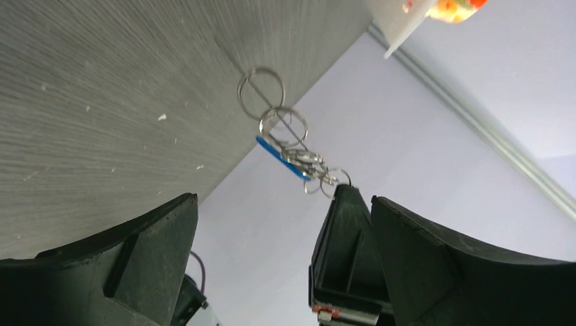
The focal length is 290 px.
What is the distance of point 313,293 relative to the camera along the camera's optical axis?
0.711 feet

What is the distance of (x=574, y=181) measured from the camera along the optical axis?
0.756 metres

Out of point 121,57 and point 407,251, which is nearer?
point 407,251

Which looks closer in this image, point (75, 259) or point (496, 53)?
point (75, 259)

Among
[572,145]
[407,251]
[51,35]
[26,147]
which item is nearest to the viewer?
[407,251]

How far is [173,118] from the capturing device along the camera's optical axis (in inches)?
10.74

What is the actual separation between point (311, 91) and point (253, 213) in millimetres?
369

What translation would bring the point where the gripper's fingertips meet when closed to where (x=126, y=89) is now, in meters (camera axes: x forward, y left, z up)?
(0.039, 0.102, 0.066)

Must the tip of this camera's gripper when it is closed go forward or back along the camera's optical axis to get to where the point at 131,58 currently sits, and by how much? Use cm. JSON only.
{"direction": "forward", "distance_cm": 2.2}

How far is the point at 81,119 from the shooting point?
17.6cm

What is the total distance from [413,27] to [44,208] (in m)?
0.340

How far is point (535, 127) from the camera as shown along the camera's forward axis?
70.4 centimetres

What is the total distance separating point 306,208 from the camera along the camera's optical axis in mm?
794

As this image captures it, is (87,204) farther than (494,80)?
No

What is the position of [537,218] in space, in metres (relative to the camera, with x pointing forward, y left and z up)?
(0.835, -0.719, -0.154)

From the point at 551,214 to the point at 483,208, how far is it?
20.4 centimetres

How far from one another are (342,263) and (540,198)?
92.6 cm

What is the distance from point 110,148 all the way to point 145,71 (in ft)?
0.239

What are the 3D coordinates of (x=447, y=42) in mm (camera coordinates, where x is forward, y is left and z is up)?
(689, -380, 290)

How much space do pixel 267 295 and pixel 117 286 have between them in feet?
2.508

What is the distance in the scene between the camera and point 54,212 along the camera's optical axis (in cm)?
22.6

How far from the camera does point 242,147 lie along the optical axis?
2.078 ft

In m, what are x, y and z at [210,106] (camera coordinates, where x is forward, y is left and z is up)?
(0.327, 0.086, 0.065)

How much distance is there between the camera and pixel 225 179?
782mm

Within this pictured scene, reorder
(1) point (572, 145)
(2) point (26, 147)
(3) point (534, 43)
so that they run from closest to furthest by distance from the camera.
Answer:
1. (2) point (26, 147)
2. (3) point (534, 43)
3. (1) point (572, 145)

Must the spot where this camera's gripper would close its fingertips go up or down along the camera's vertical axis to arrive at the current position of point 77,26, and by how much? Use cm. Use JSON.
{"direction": "up", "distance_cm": 8.0}

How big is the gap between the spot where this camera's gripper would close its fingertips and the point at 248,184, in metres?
0.648
